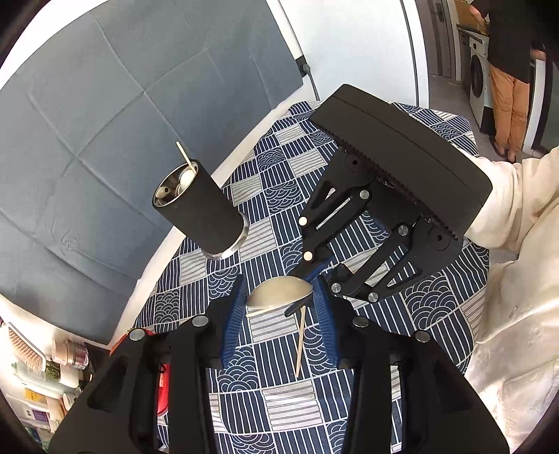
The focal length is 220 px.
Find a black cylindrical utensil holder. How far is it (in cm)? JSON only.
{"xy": [198, 210], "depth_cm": 31.8}
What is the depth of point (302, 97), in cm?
78.0
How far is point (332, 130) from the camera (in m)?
0.080
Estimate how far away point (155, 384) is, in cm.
5.0
